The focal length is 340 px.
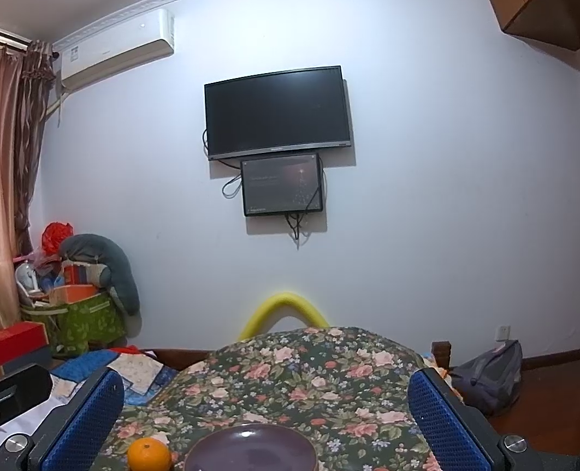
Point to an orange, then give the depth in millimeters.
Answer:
(149,458), 360 millimeters

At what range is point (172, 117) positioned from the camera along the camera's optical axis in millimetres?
1764

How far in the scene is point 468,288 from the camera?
5.272 ft

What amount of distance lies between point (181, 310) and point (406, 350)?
133.7 centimetres

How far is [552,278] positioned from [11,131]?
11.309ft

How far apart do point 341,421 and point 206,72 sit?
1824 millimetres

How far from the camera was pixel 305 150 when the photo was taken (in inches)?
64.24

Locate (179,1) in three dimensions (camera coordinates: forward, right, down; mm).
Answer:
(1713, -657, -1538)

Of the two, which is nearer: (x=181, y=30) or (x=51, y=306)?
(x=51, y=306)

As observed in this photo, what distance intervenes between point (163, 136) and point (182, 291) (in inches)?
35.30

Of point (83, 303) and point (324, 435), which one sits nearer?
point (324, 435)

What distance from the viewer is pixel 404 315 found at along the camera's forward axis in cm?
166.0

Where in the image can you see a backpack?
[491,377]

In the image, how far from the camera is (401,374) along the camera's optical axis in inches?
28.19

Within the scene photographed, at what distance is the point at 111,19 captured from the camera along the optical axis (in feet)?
5.683

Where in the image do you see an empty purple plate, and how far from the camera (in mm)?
(252,463), 408 mm

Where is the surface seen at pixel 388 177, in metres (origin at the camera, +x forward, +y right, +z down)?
(1.631, 0.490, -0.296)

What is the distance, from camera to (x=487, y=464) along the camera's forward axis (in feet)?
0.193

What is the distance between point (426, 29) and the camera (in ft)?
5.061

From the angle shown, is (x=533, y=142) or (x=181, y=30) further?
(x=181, y=30)
